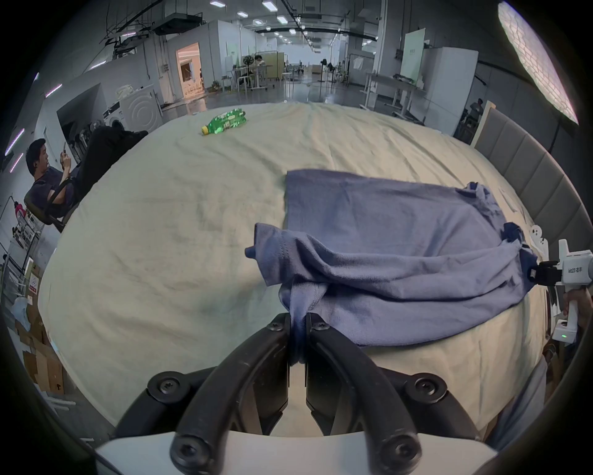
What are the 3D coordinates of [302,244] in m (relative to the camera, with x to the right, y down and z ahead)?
(0.005, 0.005, 0.139)

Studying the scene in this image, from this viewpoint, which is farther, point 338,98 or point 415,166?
point 338,98

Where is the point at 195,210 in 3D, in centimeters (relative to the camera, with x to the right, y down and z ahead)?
(-16.7, -4.6, 25.8)

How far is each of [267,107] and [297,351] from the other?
34.51 inches

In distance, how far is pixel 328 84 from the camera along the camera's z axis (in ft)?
13.051

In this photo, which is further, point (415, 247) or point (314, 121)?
point (314, 121)

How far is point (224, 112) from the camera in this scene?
65.8 cm

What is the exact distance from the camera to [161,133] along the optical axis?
0.576 metres

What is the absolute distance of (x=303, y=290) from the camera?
0.129 meters

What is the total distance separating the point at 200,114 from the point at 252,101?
3037 millimetres

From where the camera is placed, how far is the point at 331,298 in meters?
0.156

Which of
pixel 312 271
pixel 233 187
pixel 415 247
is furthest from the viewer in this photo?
pixel 233 187

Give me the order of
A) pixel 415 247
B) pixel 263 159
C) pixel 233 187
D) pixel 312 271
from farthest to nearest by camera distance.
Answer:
pixel 263 159
pixel 233 187
pixel 415 247
pixel 312 271

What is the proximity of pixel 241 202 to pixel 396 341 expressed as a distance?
0.909ft

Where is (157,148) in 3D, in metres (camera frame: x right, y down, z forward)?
(-0.513, -0.331, 0.457)

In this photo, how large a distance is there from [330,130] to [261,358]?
0.559m

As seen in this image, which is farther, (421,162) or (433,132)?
(433,132)

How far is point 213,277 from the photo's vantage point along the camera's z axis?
0.194 meters

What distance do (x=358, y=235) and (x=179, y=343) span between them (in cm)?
25.8

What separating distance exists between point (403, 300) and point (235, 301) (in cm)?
18.3

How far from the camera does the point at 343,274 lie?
143 millimetres

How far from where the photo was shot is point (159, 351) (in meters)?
0.133

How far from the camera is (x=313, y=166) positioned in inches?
12.99
